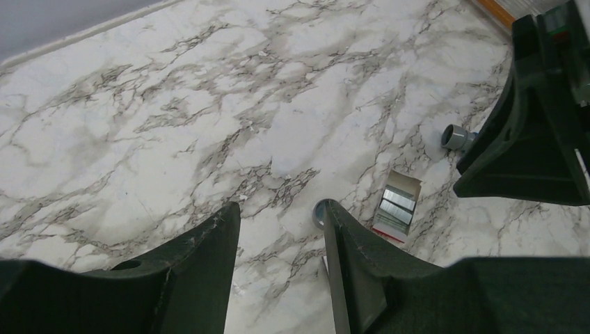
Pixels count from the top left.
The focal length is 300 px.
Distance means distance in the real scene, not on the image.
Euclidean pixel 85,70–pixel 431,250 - 46.8 centimeters
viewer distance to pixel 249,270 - 30.4 centimeters
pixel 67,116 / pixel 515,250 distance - 53.9 centimeters
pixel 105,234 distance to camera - 30.5 centimeters
